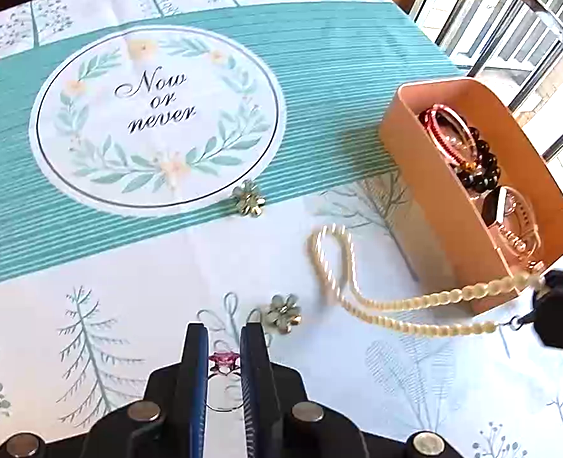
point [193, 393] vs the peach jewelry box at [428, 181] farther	The peach jewelry box at [428, 181]
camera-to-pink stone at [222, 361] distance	21.4cm
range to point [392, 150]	30.5cm
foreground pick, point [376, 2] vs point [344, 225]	Point [344, 225]
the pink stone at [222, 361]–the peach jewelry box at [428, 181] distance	19.2cm
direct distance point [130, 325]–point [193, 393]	14.3cm
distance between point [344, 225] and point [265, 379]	19.1cm
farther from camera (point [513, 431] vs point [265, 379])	Point [513, 431]
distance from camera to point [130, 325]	21.0cm
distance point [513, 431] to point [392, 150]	24.3cm
